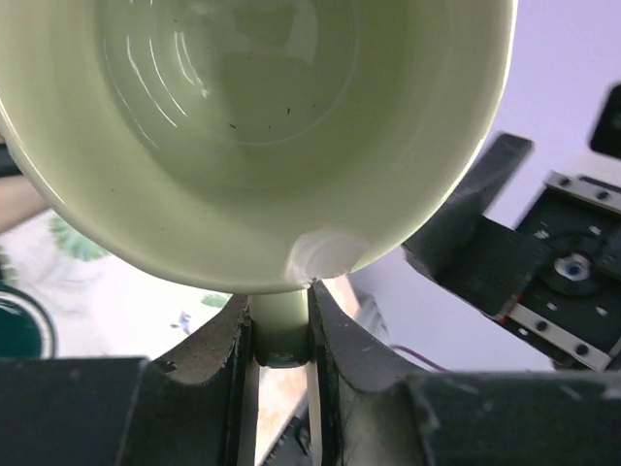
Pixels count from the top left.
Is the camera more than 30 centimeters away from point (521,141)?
No.
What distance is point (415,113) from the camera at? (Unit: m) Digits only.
0.112
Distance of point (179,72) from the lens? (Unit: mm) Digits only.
129
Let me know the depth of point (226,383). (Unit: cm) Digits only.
7.7
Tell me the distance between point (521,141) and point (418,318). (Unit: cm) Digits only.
70.4
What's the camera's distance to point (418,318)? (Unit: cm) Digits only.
91.1
